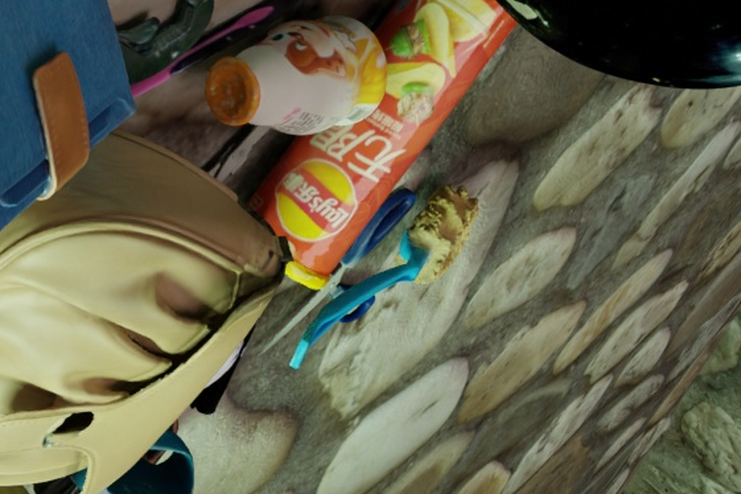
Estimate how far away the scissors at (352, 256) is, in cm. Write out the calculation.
Edge pixels: (411, 190), (266, 352)
Actual span parallel to the image plane ≈ 16.4 cm
Span in pixels = √((411 - 266)² + (352 - 190)²) = 217 px
Focal length ≈ 1210 px
Distance from the camera = focal length · actual span / span in pixels = 1210 · 16.4 / 217 = 91.4 cm
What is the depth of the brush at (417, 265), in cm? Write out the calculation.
Edge pixels: (467, 191), (295, 368)
Actual span parallel to the image plane ≈ 18.1 cm
Span in pixels = √((467 - 295)² + (368 - 191)²) = 247 px
Distance from the camera = focal length · actual span / span in pixels = 1210 · 18.1 / 247 = 88.7 cm
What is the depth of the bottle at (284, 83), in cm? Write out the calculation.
Edge pixels: (206, 102), (385, 57)
Actual span parallel to the image plane ≈ 9.9 cm
Span in pixels = √((385 - 206)² + (102 - 57)²) = 185 px
Distance from the camera = focal length · actual span / span in pixels = 1210 · 9.9 / 185 = 64.8 cm
